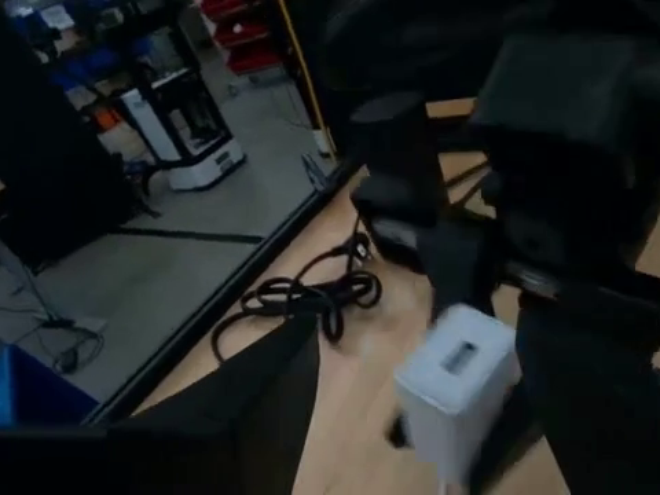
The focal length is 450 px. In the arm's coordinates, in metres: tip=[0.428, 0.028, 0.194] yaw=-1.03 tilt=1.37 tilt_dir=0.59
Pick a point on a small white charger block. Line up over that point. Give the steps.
Small white charger block: at (458, 373)
Where the gripper would land: (438, 410)
Error right in the image: about 0.008 m
Error up in the image: about 0.011 m
Image right, in the arm's axes = (cos(yaw), sin(yaw)) = (cos(-1.03), sin(-1.03)) = (0.515, -0.857)
Image up, in the arm's axes = (-sin(yaw), cos(yaw)) = (0.857, 0.515)
Move = error right * image right + error up * image up = 0.008 * (0.515, -0.857) + 0.011 * (0.857, 0.515) = (0.014, -0.001) m
Goal = tip + move = (0.428, 0.028) + (0.014, -0.001) = (0.442, 0.027) m
Length of the move = sqrt(0.014^2 + (-0.001)^2) = 0.014 m
Lined up before moving (within 0.02 m)? 0.014 < 0.02, so yes
